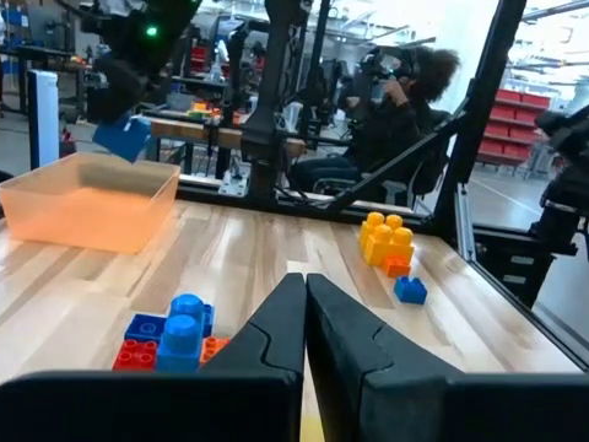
If you measured from the camera, how much farther would the surface at (7, 130) be than the surface at (157, 348)?
(A) 175.8 cm (B) 80.0 cm (C) 386.4 cm
-> C
Which sits further from the lens, the surface at (290, 95) or the surface at (520, 79)?
(A) the surface at (520, 79) (B) the surface at (290, 95)
-> A
What distance is the surface at (484, 63) from the camera at?
(A) 23.7 cm (B) 71.0 cm (C) 49.2 cm (D) 34.1 cm
-> B
Say how far the surface at (36, 36) is from the surface at (157, 348).
(A) 509.4 cm (B) 347.3 cm
-> A
